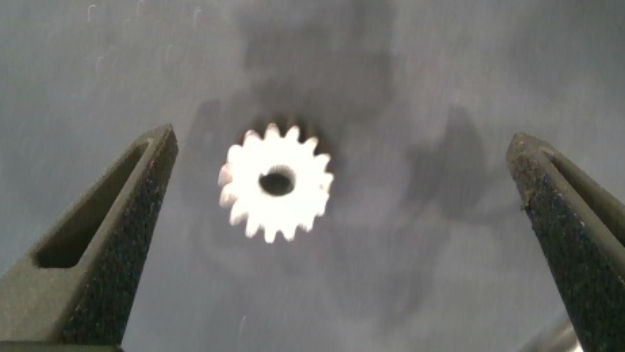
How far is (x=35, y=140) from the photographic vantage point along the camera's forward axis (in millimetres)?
175

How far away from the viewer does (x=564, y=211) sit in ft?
0.321

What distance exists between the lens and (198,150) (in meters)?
0.181

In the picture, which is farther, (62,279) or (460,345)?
(460,345)

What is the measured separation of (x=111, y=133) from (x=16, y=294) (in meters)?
0.116

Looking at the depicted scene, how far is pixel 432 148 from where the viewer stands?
0.611 ft

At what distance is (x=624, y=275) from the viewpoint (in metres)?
0.079

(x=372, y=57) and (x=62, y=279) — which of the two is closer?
(x=62, y=279)

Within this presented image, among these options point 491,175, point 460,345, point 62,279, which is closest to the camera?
point 62,279

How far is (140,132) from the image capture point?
6.94 inches

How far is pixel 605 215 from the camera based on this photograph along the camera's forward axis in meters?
0.095

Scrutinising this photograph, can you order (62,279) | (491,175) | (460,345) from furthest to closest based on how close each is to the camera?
(460,345), (491,175), (62,279)

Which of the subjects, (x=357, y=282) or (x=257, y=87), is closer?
(x=257, y=87)

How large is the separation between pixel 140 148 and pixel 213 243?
0.302ft

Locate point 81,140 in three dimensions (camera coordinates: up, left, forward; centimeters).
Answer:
(1.5, 9.4, 17.6)

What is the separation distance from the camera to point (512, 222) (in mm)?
201

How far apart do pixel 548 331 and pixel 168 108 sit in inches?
8.28

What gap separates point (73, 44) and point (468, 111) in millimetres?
159

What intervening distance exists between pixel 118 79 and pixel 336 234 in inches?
4.39

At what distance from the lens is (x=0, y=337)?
6.4 centimetres

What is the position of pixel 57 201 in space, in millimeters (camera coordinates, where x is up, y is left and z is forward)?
(-11, 108, 184)

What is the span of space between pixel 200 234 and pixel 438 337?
0.127m

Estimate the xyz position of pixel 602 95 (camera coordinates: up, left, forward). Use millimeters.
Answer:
(34, -122, 183)
